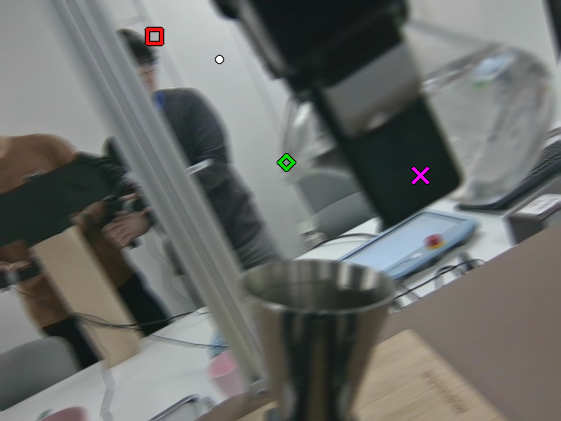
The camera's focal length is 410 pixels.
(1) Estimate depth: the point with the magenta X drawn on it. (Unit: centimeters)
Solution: 14.5 cm
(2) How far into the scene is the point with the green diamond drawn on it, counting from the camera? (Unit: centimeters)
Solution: 21.4 cm
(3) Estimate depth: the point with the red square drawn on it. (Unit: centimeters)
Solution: 222.4 cm
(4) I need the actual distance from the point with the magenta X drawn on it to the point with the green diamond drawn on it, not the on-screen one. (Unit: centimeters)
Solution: 8.4 cm
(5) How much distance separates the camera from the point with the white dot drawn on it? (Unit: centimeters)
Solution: 232.2 cm
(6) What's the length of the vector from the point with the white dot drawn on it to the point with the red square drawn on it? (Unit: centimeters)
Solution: 36.6 cm
